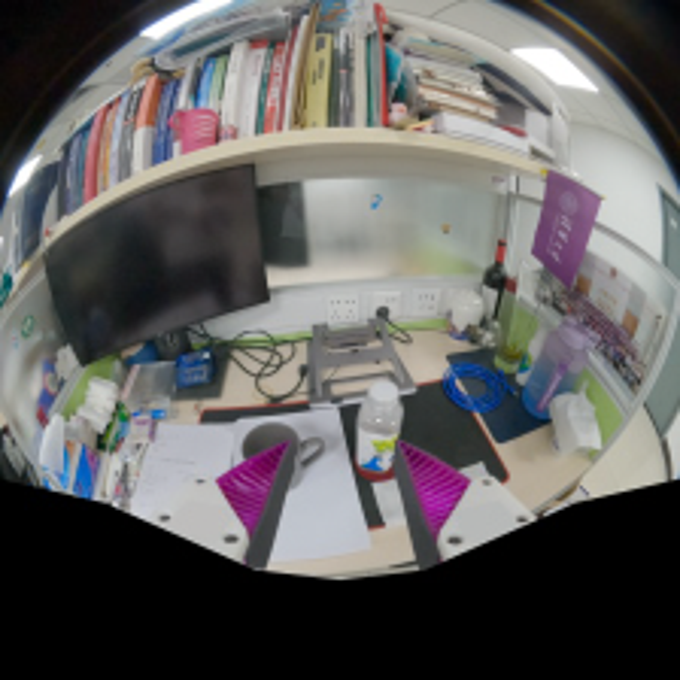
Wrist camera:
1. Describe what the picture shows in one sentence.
A gripper with two purple-ridged fingers faces a cluttered office desk with a mug, bottles, papers and a monitor, below a shelf full of books.
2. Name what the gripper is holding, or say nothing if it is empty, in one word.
Nothing
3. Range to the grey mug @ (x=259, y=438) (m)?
0.365m.
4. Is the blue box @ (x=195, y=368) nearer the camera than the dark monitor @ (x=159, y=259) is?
No.
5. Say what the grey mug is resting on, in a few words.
White paper on the desk
